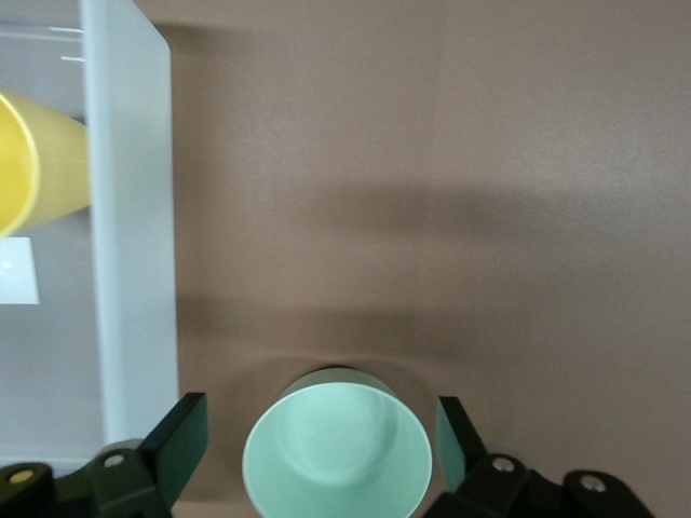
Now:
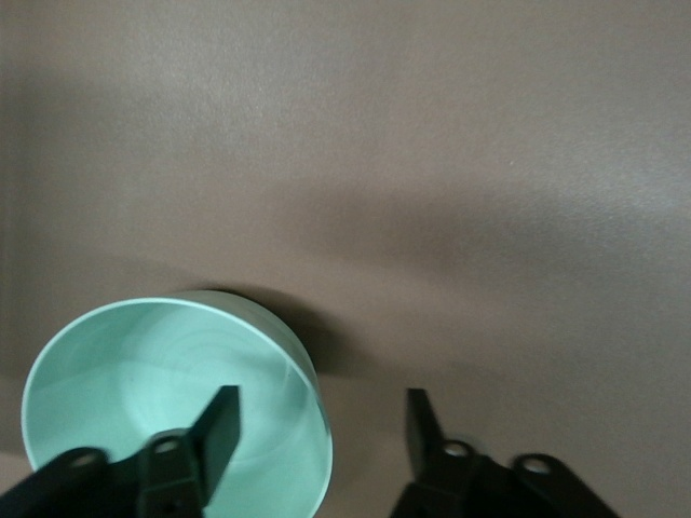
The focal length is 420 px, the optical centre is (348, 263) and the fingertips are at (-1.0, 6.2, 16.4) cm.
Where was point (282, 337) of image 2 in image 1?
[374, 383]
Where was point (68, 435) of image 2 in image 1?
[263, 485]
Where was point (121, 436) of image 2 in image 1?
[287, 478]
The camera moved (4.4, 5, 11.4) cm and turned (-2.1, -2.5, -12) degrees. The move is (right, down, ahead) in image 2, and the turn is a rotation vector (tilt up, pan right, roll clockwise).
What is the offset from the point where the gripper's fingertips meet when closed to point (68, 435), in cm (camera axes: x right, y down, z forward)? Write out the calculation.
Same point in image 1: (263, 485)
Lens distortion: small
With the camera's turn undone = (263, 485) rotated by (2.1, 2.5, 12) degrees = (242, 444)
Shift in x = 242 - 68 = 174 px
Pixels from centre = 242 - 348 = -106 px
Depth = (focal length * move right - pixels from centre * move ahead) / shift = (420 * 4.4 - (-106) * 11.4) / 174 = (1848 - (-1208.4)) / 174 = 3056.4 / 174 = 17.6 cm
Right of the camera ≈ -11.9 cm
Down from the camera ≈ 7.3 cm
From the fingertips = (right, down, depth) - fingertips = (-11.9, 7.3, 17.6) - (-1.0, 6.2, 16.4) = (-10.9, 1.1, 1.2) cm
Would the fingertips close on that exact spot? no
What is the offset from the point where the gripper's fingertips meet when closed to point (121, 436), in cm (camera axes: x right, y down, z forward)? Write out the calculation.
Same point in image 1: (287, 478)
Lens distortion: small
With the camera's turn undone = (287, 478) rotated by (2.1, 2.5, 12) degrees = (266, 443)
Shift in x = 266 - 121 = 145 px
Pixels from centre = 266 - 348 = -82 px
Depth = (focal length * move right - pixels from centre * move ahead) / shift = (420 * 4.4 - (-82) * 11.4) / 145 = (1848 - (-934.8)) / 145 = 2782.8 / 145 = 19.2 cm
Right of the camera ≈ -10.5 cm
Down from the camera ≈ 8.0 cm
From the fingertips = (right, down, depth) - fingertips = (-10.5, 8.0, 19.2) - (-1.0, 6.2, 16.4) = (-9.5, 1.8, 2.8) cm
Would the fingertips close on that exact spot? no
